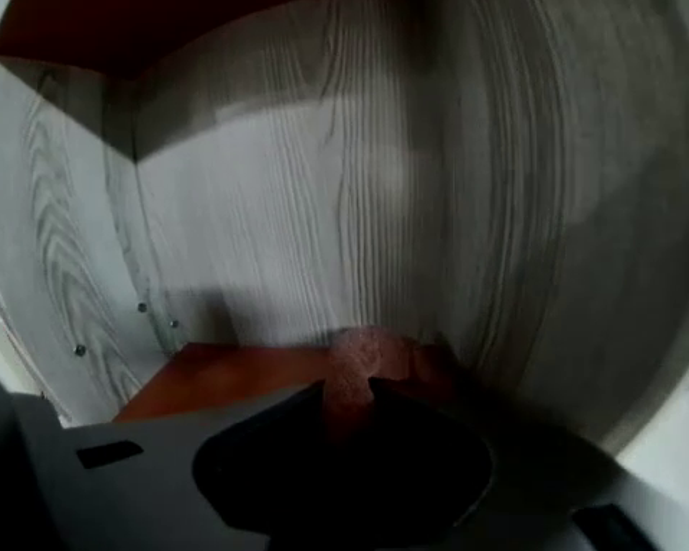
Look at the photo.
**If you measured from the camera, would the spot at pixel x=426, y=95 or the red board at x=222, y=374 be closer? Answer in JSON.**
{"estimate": "spot at pixel x=426, y=95"}

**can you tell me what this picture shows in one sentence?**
a gripper with black fingers is reaching into a grey wood-grain compartment with reddish boards above and below, with a rough pinkish-red object at its fingertips.

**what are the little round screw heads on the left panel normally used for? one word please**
fastening

